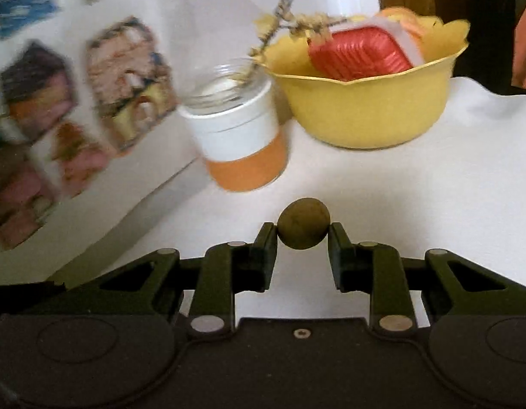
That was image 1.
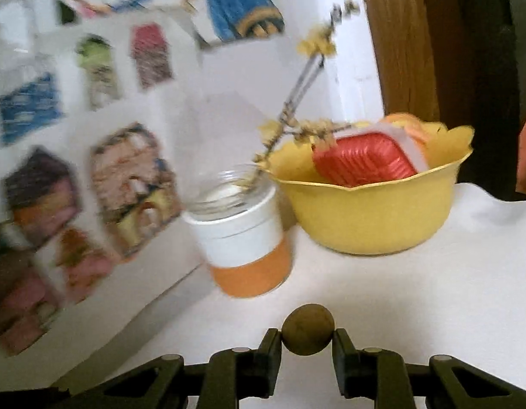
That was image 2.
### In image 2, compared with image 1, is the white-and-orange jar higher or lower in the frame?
Lower

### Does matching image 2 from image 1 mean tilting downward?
No

